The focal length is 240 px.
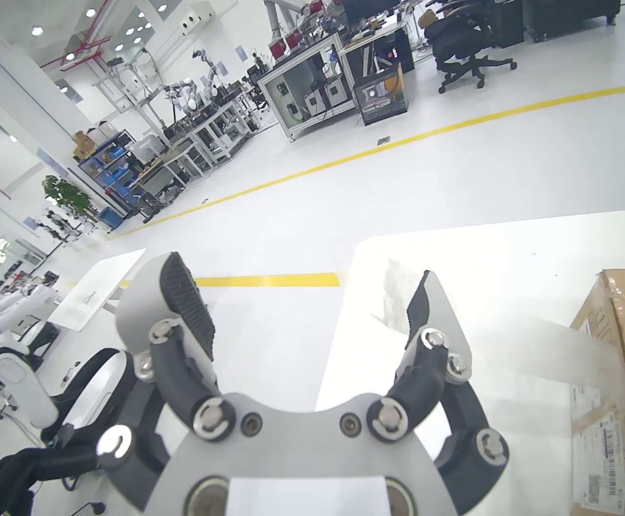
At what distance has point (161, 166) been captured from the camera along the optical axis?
15.397ft

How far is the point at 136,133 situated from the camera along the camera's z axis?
5.525 m

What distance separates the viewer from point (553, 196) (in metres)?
1.089

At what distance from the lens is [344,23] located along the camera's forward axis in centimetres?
229.2

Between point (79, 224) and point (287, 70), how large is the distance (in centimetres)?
646.5

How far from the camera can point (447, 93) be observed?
2269mm

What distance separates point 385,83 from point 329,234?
1.868 meters

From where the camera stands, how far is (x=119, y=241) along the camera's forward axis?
4.678 m

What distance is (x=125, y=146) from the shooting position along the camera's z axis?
5.290 metres

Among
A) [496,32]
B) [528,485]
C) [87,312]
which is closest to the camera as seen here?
[528,485]

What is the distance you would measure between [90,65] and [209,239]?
7.011m

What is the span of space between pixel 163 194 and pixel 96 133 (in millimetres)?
2372

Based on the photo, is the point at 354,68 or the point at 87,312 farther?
the point at 354,68

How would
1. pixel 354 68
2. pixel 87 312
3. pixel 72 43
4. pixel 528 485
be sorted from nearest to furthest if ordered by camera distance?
pixel 528 485, pixel 87 312, pixel 354 68, pixel 72 43

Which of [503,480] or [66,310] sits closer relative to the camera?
[503,480]

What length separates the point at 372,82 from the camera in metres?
2.358

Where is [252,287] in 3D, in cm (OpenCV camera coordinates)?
(-39.0, 19.8, 174.5)

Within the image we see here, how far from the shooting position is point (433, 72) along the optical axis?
2779 millimetres

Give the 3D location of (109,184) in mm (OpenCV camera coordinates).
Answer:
(-4603, -1792, 5279)

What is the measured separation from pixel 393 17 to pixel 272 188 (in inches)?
98.29

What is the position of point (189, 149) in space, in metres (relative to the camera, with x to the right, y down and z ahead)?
(-2.233, -2.158, 4.446)

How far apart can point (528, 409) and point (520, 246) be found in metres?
0.298
